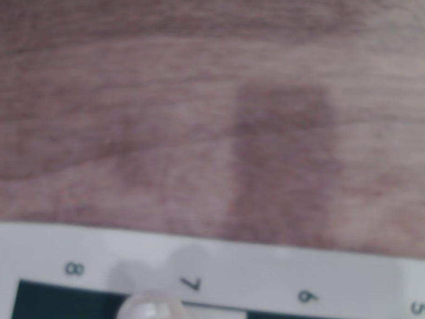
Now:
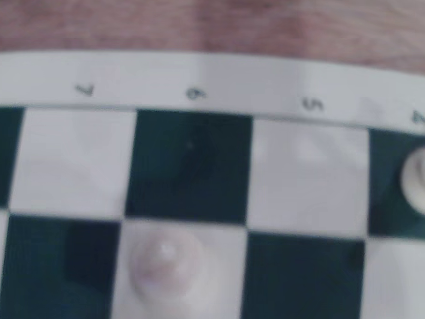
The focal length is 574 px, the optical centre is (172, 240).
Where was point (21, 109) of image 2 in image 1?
[121, 298]
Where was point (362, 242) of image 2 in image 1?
out of view
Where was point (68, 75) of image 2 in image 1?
[173, 264]
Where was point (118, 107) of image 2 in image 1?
[227, 307]
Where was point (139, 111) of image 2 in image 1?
[249, 312]
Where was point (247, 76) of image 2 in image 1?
[359, 278]
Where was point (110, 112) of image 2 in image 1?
[219, 312]
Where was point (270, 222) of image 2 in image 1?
out of view
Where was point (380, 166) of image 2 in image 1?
out of view
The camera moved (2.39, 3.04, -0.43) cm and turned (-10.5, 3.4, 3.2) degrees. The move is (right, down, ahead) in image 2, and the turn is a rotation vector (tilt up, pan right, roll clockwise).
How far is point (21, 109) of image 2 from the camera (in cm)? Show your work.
Match in image 1: (121, 298)
Lens distortion: too large to triangulate
Estimated depth ≈ 18.1 cm
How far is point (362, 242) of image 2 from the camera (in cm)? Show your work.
Match in image 1: out of view, so can't triangulate
Estimated depth ≈ 16.5 cm
